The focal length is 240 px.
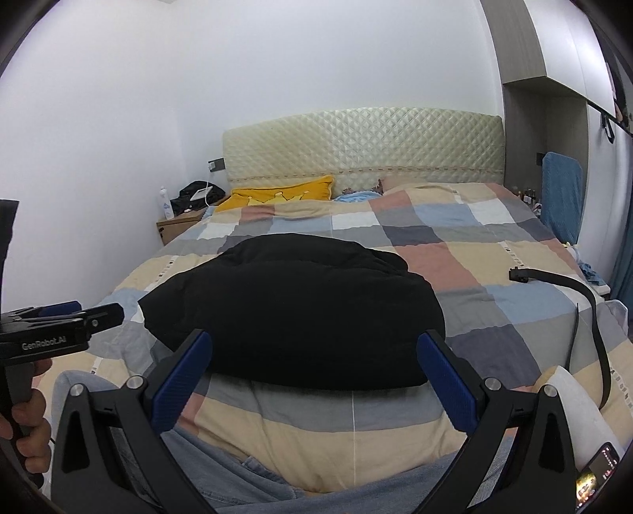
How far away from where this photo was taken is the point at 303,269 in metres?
0.370

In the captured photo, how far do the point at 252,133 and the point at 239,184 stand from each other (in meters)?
0.341

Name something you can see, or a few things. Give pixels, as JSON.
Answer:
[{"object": "phone", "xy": [594, 482]}, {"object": "black belt", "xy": [598, 337]}]

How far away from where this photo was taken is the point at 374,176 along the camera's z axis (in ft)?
4.179

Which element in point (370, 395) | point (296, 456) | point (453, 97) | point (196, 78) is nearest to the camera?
point (296, 456)

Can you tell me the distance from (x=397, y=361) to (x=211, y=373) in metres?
0.327

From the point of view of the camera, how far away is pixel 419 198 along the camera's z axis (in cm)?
97.6

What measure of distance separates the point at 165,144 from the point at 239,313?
1.714 m

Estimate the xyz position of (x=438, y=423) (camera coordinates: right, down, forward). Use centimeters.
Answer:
(17.8, 23.3, 25.4)

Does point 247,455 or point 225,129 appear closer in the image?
point 247,455

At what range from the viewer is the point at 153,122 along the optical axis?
122.2 cm

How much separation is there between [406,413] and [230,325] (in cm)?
28.7

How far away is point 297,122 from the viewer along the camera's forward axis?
1230mm

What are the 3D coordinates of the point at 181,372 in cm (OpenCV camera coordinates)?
(-5.2, 4.4, 7.8)

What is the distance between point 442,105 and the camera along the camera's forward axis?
3.458 feet

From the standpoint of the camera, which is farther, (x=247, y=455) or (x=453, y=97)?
(x=453, y=97)

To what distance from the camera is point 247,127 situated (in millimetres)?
1299

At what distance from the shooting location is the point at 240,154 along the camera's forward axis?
1.379 m
